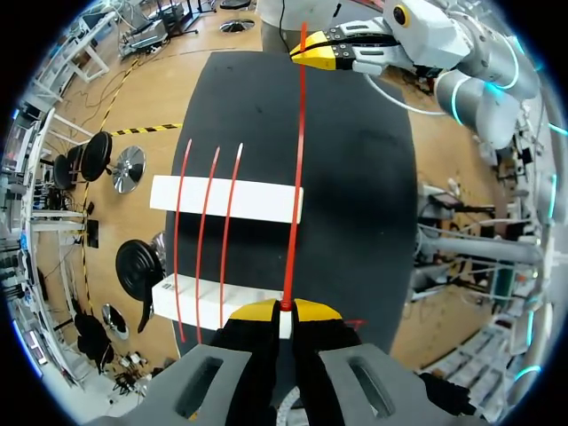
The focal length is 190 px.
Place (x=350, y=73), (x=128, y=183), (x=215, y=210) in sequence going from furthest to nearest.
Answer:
(x=128, y=183), (x=350, y=73), (x=215, y=210)

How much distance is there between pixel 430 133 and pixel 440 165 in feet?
1.210

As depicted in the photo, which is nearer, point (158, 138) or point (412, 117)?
point (158, 138)

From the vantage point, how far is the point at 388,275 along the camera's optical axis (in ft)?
1.523

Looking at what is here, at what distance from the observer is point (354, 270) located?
448mm

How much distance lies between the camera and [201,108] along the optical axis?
1.281 ft

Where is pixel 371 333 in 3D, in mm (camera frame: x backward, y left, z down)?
(-459, -255, 349)

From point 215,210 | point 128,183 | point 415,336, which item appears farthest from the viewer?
point 415,336

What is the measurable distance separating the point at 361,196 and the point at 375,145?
0.163m

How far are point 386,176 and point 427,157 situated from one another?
61.57 inches

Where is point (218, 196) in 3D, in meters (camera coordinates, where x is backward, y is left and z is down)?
(-0.296, 0.115, -0.038)

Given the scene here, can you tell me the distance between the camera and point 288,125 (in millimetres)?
425

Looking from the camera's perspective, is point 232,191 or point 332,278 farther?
point 332,278

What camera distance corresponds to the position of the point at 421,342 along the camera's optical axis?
1.419 meters

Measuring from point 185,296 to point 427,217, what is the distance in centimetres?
133.6

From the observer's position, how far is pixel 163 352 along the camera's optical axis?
1035 mm

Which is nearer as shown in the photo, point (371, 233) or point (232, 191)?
point (232, 191)

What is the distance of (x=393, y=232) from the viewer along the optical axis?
46.6cm

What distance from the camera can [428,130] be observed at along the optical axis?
1.452m

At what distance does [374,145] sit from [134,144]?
163.3 cm

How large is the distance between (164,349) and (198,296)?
4.937 ft

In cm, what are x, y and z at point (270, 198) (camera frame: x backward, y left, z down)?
(-30.9, 3.0, -3.5)

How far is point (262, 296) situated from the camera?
36.7 cm
